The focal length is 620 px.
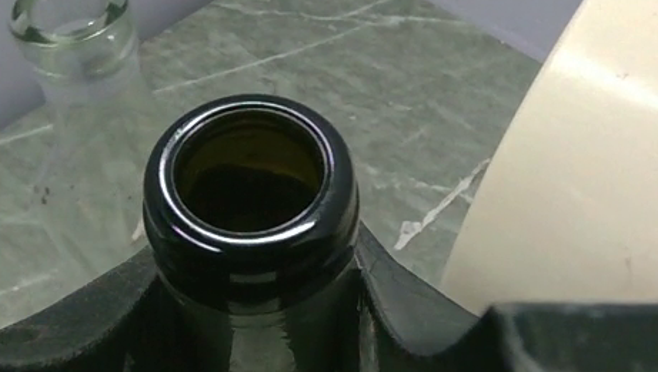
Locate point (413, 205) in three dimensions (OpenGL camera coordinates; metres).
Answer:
(0.057, -0.013, -0.428)

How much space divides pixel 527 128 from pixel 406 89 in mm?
299

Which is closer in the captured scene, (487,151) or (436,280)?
(436,280)

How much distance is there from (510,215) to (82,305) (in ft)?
0.517

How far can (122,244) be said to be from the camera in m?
0.194

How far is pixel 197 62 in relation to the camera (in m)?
0.502

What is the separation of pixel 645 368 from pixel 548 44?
20.34 inches

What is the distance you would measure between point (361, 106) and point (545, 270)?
28.6 cm

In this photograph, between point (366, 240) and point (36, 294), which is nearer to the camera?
point (366, 240)

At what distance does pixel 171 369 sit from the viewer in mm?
105

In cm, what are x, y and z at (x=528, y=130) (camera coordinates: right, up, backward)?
(6.3, 1.8, -20.0)

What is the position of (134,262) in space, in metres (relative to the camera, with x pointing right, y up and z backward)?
(-0.034, -0.013, -0.106)

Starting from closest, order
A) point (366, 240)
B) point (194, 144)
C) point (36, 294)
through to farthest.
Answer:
point (194, 144) < point (366, 240) < point (36, 294)

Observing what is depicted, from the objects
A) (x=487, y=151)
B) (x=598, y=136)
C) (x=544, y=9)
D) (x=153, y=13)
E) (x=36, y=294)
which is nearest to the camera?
(x=598, y=136)

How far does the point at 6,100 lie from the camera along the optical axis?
0.468m

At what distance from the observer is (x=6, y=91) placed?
464 mm

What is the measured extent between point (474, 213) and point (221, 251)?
155 mm

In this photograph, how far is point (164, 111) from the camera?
467mm

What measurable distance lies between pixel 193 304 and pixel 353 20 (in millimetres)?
478

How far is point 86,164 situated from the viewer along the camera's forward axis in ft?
0.574

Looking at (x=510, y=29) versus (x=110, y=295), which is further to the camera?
(x=510, y=29)

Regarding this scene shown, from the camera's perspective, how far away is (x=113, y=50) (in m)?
0.150

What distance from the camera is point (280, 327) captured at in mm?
92
